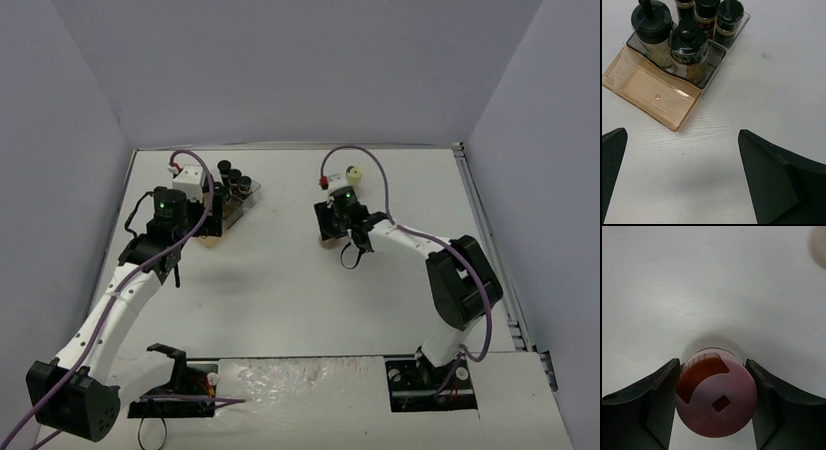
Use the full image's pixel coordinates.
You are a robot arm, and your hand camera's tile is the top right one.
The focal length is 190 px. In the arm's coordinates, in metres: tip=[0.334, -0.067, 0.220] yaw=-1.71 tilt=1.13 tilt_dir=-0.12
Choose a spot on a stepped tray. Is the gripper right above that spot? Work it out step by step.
Stepped tray: at (651, 91)
Spot straight below the gripper: (691, 147)
Gap right in the picture ≈ -0.080 m
Gap up in the picture ≈ 0.107 m
Picture right, in the arm's axes = (cos(yaw), sin(yaw)) = (cos(-1.71), sin(-1.71)) = (-0.139, -0.990)
Picture up, in the arm's axes = (-sin(yaw), cos(yaw)) = (0.990, -0.139)
Move = gap right * picture right + gap up * picture up = -0.080 * (-0.139, -0.990) + 0.107 * (0.990, -0.139) = (0.117, 0.064) m
Target = tip + move = (0.334, -0.067) + (0.117, 0.064) = (0.451, -0.003) m
Distance to move = sqrt(0.117^2 + 0.064^2) = 0.133 m
Lined up (within 0.02 m)? 0.133 >= 0.02, so no
